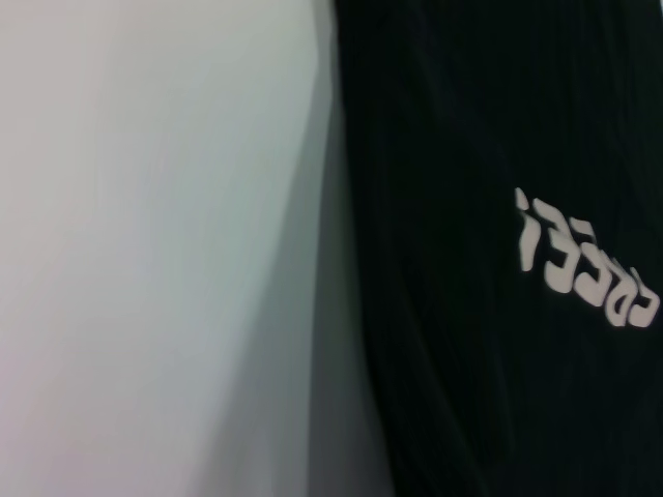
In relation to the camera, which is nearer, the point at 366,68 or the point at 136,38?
the point at 136,38

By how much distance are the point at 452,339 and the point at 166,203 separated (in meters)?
0.13

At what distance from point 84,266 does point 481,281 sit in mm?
178

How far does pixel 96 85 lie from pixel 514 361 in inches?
8.37

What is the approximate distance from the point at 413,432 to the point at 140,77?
150mm

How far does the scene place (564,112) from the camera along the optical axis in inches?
15.85

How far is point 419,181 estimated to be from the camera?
26.3cm

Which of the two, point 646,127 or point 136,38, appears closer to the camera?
point 136,38

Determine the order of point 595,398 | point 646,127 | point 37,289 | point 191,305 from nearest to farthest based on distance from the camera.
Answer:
point 37,289 → point 191,305 → point 595,398 → point 646,127

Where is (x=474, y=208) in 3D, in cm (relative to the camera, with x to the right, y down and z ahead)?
(6.8, -2.0, 28.5)

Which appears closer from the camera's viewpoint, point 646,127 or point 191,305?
point 191,305

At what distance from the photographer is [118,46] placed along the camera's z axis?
0.590 ft

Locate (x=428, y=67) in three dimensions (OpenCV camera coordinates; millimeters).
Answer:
(47, -83, 284)

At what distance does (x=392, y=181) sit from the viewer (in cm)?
25.5

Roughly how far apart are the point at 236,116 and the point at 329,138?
45 millimetres

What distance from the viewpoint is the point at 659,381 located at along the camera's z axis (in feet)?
1.33

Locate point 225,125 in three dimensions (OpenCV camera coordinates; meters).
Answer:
(-0.032, -0.041, 0.202)

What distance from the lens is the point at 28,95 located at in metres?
0.16

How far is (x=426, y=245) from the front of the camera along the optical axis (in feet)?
0.85

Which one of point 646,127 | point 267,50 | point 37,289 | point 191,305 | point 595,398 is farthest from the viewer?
point 646,127

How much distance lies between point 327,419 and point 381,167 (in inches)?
4.08

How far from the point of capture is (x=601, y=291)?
0.37 m

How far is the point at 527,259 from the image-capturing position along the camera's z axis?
312 millimetres
